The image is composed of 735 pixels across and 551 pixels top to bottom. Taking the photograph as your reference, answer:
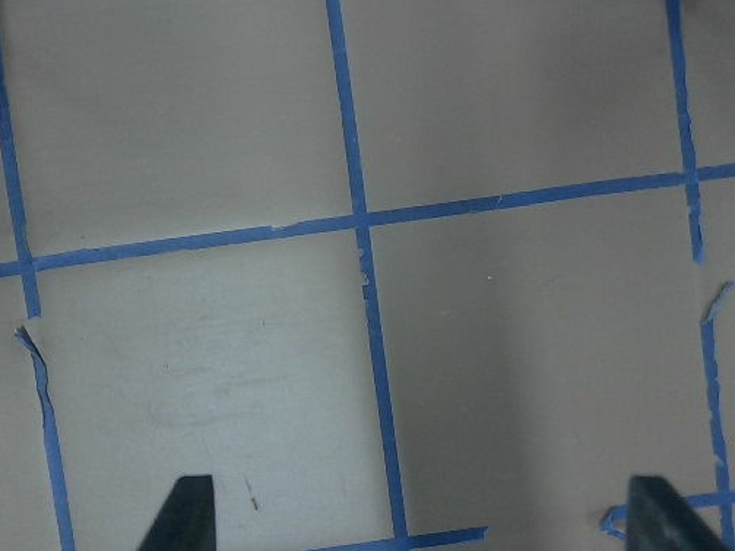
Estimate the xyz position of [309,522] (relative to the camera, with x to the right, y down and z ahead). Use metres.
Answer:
(-0.043, 0.180, 0.507)

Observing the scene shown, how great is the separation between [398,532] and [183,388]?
18.9 cm

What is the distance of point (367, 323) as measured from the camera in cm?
48.9

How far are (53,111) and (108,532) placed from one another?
30.3cm

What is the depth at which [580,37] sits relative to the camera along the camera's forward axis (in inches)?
18.30

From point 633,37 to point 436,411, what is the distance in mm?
297

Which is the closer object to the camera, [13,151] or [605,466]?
[13,151]

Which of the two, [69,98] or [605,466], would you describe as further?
[605,466]

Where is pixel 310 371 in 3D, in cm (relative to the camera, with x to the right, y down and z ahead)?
(-4.1, 6.9, 49.3)

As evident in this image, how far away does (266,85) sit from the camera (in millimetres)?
466

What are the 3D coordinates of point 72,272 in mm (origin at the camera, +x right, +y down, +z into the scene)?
(-207, -2, 481)

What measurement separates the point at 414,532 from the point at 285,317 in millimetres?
184

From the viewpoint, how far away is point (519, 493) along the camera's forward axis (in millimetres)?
507

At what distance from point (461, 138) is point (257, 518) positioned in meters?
0.310

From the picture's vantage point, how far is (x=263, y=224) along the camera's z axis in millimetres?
479

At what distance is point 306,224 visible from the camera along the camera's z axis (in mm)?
480

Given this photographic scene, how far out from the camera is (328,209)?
479 millimetres

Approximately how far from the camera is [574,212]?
481 millimetres

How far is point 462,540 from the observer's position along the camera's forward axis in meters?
0.510

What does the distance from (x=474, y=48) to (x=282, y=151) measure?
0.492ft
